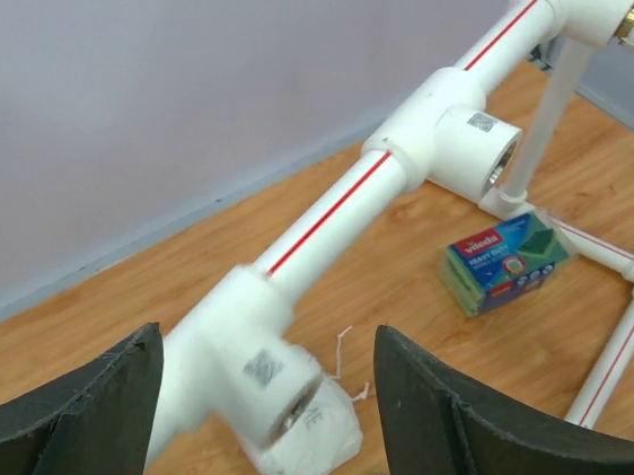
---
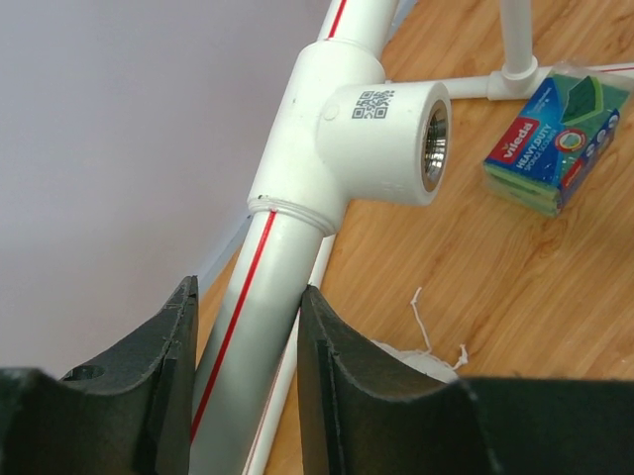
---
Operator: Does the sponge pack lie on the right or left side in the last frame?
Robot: right
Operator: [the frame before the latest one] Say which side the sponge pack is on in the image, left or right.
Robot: right
